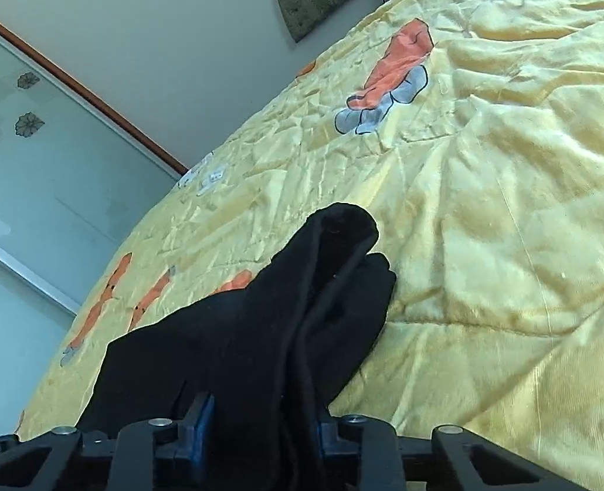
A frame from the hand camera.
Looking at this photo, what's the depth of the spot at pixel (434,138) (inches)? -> Looks like 9.6 inches.
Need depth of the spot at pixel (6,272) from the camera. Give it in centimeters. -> The spot at pixel (6,272) sits about 106.7 centimeters away.
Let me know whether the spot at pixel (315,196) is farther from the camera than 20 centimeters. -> yes
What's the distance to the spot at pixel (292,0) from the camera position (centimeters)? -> About 123.6 centimeters from the camera.
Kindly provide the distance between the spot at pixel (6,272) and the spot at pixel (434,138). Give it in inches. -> roughly 49.1 inches
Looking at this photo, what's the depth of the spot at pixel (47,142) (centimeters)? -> Estimated at 134.2 centimeters.
